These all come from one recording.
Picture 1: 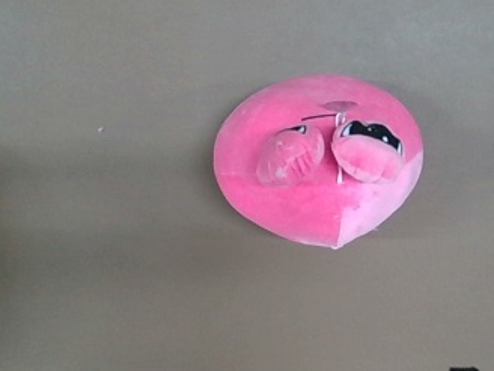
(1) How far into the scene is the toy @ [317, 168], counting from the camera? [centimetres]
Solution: Somewhere near 45.6 cm.
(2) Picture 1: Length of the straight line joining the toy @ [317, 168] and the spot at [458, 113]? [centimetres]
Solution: Straight line: 21.7 cm.
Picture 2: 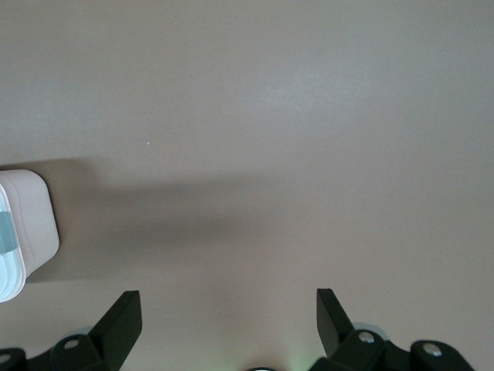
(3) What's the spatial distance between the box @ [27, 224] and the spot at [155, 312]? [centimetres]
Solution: Around 31.5 cm, point to point.
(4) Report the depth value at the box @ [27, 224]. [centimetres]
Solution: Around 52.5 cm.
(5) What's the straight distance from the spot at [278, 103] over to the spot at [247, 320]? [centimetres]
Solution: The distance is about 46.6 cm.
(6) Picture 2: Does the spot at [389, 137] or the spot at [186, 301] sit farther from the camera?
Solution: It would be the spot at [186, 301].
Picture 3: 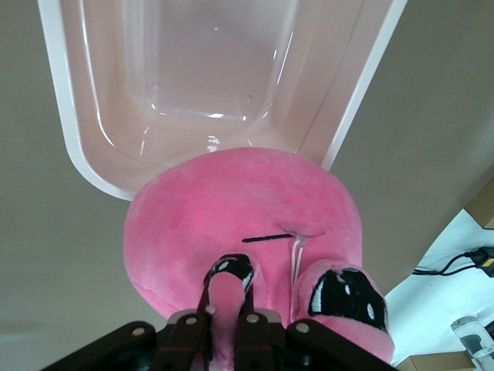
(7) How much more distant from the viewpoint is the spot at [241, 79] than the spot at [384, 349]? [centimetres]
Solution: 22.7 cm behind.
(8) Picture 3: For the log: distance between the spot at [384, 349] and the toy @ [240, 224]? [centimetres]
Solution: Best guess: 9.8 cm.
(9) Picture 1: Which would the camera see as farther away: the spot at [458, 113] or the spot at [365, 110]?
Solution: The spot at [458, 113] is further away.
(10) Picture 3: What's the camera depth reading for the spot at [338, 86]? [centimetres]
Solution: Close to 26.7 cm.
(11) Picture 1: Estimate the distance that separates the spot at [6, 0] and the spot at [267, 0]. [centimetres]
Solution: About 26.2 cm.
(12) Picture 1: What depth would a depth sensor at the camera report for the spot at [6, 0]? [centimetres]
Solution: About 61.1 cm from the camera.
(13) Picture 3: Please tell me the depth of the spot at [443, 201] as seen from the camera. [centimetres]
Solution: Approximately 58.7 cm.
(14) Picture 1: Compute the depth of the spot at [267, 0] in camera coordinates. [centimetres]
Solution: About 58.5 cm.
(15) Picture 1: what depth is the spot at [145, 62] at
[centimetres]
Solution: 60.8 cm from the camera.
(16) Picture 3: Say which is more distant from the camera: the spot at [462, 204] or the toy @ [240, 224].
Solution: My answer is the spot at [462, 204].
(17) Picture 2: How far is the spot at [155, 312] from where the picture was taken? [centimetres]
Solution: Estimated at 66.4 cm.
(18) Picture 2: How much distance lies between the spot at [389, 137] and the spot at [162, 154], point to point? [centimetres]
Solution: They're about 44.2 cm apart.
